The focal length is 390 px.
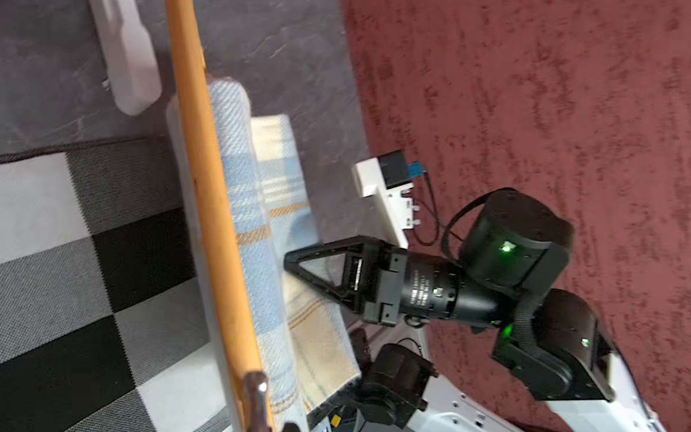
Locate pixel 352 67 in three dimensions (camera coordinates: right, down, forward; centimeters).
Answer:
(0.7, -28.4, 82.9)

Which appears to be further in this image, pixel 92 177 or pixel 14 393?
pixel 92 177

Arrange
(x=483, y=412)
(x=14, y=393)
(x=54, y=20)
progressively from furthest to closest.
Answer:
(x=483, y=412), (x=54, y=20), (x=14, y=393)

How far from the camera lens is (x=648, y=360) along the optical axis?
2.248 ft

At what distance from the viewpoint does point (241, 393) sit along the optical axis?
107 millimetres

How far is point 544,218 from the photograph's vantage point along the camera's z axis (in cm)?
35.4

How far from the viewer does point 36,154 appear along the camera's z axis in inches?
12.24

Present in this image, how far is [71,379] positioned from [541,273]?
1.331 feet

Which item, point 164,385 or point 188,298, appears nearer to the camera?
point 164,385

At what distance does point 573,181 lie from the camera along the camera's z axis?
680 millimetres

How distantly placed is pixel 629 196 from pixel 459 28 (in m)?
0.347

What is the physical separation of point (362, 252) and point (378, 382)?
8.33 inches

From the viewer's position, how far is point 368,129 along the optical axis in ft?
2.758

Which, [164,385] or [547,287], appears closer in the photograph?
[547,287]

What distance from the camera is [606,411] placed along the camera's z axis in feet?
1.202

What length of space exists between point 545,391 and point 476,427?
15.5 centimetres

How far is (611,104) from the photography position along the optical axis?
0.636m

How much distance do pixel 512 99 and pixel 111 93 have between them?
1.963 feet

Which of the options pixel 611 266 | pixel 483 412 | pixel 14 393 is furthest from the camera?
pixel 611 266

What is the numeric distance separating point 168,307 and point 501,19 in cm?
63.8

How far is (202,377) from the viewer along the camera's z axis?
0.419 m

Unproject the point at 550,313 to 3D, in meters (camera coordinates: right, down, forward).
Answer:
(0.171, 0.079, 0.380)

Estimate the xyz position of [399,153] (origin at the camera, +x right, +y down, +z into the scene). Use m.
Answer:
(0.048, -0.057, 0.405)
